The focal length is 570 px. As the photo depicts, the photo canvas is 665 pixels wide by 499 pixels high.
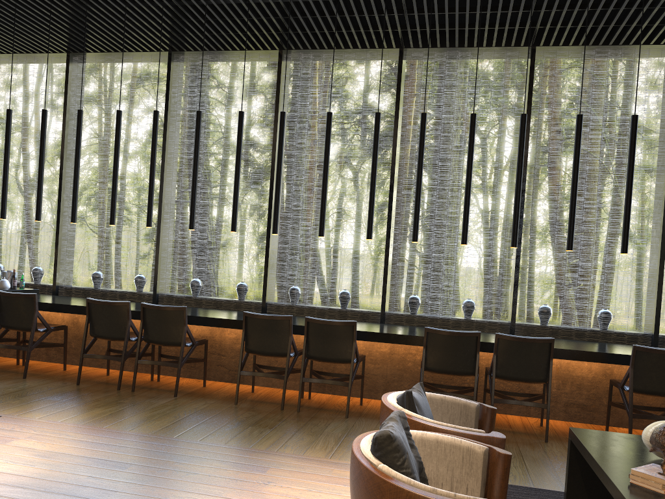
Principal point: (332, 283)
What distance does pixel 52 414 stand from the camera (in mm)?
4385

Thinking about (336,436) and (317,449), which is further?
(336,436)

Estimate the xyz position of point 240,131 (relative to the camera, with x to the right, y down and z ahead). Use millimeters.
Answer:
(-959, -1586, 6001)

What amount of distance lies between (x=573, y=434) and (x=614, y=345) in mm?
3201

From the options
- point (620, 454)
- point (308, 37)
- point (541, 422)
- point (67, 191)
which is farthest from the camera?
point (67, 191)

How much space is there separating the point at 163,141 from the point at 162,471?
17.1ft

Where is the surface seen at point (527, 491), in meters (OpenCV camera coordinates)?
(1.16, 1.24, 3.42)

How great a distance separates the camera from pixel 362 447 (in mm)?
2071

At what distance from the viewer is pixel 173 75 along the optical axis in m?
7.51

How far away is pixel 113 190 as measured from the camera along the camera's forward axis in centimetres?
631

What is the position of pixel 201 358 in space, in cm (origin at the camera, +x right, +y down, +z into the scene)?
(-129, 74, 567)

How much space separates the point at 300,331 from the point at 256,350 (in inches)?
20.1

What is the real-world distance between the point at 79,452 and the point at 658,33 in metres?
6.61

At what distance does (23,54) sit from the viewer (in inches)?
312

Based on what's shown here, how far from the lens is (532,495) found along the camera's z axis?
3361 mm

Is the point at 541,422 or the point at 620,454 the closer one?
the point at 620,454

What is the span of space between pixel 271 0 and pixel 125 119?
59.1 feet

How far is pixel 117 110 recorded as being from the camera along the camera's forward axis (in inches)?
248

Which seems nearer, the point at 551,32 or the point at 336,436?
the point at 336,436

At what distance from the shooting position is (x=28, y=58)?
26.1 feet

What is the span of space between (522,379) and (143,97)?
2073cm

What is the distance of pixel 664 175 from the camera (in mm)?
6286

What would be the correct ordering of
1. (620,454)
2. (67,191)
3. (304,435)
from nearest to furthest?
(620,454)
(304,435)
(67,191)
